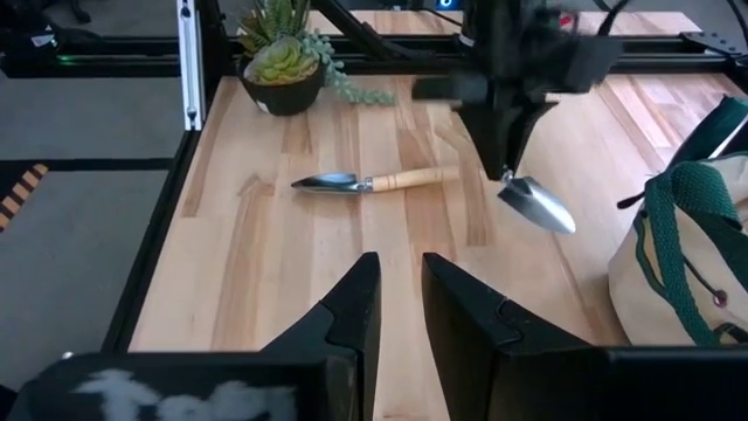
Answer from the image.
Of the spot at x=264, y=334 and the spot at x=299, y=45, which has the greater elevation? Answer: spot at x=299, y=45
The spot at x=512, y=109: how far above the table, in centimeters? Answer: 10.1
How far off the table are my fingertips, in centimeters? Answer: 20.9
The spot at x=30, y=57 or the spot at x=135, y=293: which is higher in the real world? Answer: spot at x=30, y=57
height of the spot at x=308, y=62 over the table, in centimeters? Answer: 6.5
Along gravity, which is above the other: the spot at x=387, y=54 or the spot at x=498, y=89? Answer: spot at x=498, y=89
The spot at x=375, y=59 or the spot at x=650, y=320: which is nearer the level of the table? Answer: spot at x=375, y=59
